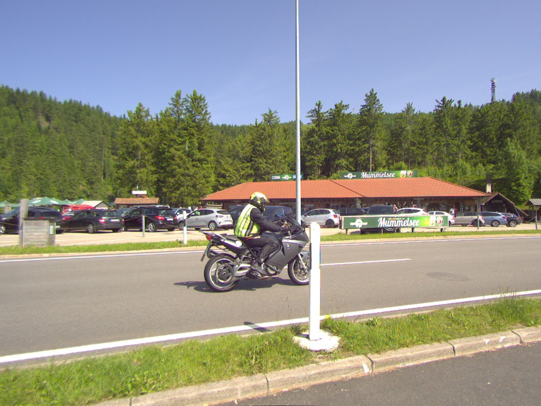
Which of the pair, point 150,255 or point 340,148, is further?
point 340,148

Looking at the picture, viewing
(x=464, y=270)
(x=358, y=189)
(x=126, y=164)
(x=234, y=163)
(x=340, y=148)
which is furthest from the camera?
(x=340, y=148)

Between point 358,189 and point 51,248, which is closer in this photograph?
point 51,248

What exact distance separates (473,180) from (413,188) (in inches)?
547

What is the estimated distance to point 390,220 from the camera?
14.7 meters

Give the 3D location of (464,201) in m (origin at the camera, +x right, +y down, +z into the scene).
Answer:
(26.16, -0.18, 43.86)

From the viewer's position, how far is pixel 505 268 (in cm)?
742

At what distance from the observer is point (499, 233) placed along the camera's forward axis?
51.3ft

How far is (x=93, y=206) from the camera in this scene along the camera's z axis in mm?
42706

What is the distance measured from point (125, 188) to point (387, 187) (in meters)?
44.8

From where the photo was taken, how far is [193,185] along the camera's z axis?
5514 centimetres

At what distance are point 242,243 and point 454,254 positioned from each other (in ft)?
22.7

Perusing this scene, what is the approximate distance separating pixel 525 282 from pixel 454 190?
40.7 metres

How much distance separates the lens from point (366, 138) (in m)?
75.3

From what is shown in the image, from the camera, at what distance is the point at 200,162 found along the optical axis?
57217 mm

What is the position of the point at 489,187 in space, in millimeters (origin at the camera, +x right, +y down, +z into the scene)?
(32148, -2184, 47646)

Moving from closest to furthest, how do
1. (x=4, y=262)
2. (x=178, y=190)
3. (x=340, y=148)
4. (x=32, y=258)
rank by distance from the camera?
(x=4, y=262) → (x=32, y=258) → (x=178, y=190) → (x=340, y=148)

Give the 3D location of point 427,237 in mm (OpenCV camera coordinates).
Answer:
(6644, 1378, 13802)

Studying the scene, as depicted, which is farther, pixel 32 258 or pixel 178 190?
pixel 178 190

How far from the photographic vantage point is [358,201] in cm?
4505

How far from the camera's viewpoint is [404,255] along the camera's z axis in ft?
30.1

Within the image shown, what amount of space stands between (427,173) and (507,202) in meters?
14.6

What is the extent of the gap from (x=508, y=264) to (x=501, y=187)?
47.1 m
